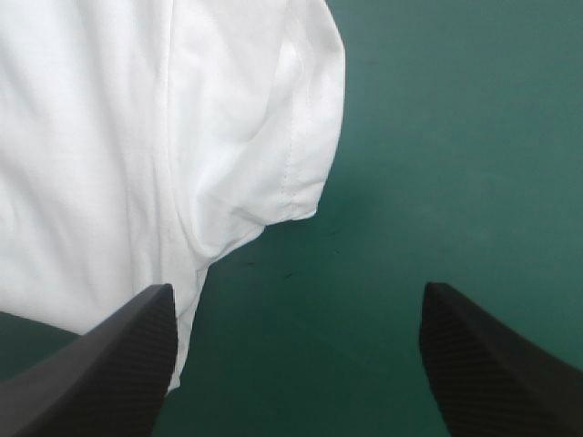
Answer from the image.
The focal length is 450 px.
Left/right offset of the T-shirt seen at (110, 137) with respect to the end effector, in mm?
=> 82 millimetres to the left
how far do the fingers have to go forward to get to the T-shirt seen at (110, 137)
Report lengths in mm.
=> 94 millimetres
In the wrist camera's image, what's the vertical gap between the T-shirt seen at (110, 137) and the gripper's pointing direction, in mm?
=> 27 millimetres up
